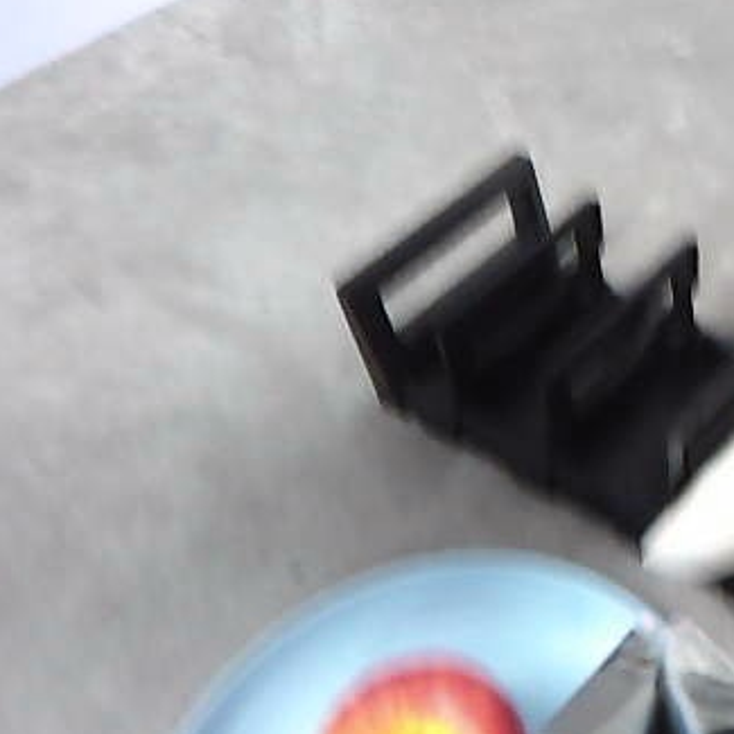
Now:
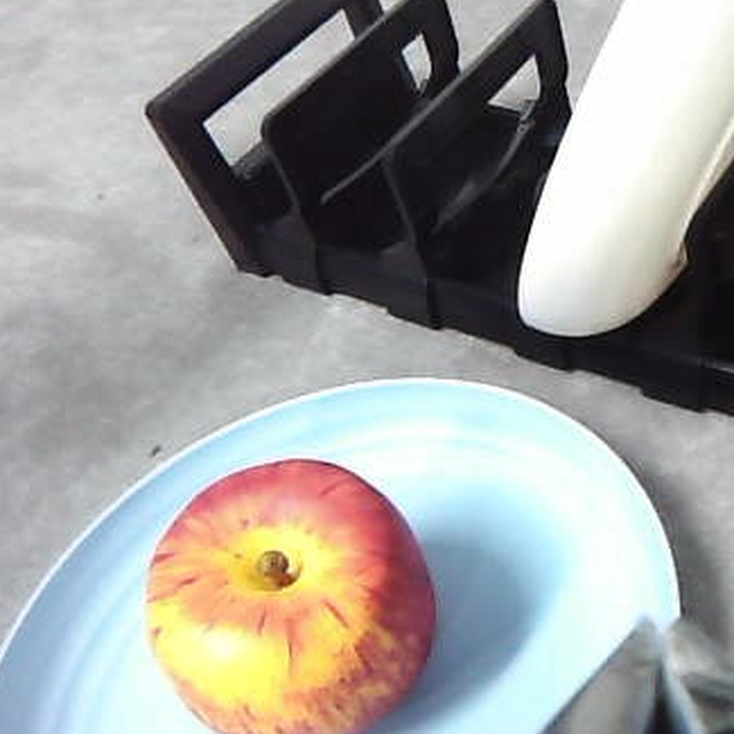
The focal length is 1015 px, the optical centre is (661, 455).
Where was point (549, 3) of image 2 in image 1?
[693, 241]
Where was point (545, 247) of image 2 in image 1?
[681, 540]
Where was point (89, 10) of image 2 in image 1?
[263, 103]
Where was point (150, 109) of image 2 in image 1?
[341, 283]
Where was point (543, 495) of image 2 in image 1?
hidden
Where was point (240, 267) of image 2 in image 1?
[385, 408]
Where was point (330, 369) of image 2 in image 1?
[454, 523]
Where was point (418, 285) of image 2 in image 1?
[543, 467]
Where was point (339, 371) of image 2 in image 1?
[462, 527]
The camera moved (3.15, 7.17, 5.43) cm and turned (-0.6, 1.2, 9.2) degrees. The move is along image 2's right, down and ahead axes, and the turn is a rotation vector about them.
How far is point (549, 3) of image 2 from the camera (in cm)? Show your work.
Match in image 1: (693, 241)
Lens distortion: small
Corrected for the turn = (693, 241) rotated by (0.6, -1.2, -9.2) degrees = (636, 229)
Shift in y = 229 - 3 = 226 px
Pixels from centre = 229 - 455 = -226 px
Depth = (focal length * move down - pixels from centre * move ahead) / shift = (1015 * 7.17 - (-226) * 5.43) / 226 = (7277.55 - (-1227.18)) / 226 = 8504.73 / 226 = 37.6 cm
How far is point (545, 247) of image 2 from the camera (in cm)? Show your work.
Match in image 1: (681, 540)
Lens distortion: small
Corrected for the turn = (681, 540) rotated by (0.6, -1.2, -9.2) degrees = (672, 527)
Shift in y = 527 - 247 = 280 px
Pixels from centre = 527 - 455 = 72 px
Depth = (focal length * move down - pixels from centre * move ahead) / shift = (1015 * 7.17 - 72 * 5.43) / 280 = (7277.55 - 390.96) / 280 = 6886.59 / 280 = 24.6 cm
